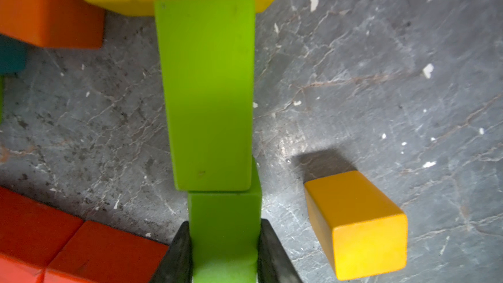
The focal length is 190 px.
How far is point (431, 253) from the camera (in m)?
0.120
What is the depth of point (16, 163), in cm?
10.2
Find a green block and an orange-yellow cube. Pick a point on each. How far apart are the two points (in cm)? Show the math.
Green block: at (226, 246), depth ~ 8.2 cm
Orange-yellow cube: at (357, 221), depth ~ 7.6 cm
Offset in the image plane ~ 5.3 cm
Depth offset = 8.2 - 7.6 = 0.6 cm
Distance = sqrt(offset in the image plane**2 + depth offset**2) = sqrt(5.3**2 + 0.6**2) = 5.3 cm
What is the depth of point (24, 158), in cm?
10.1
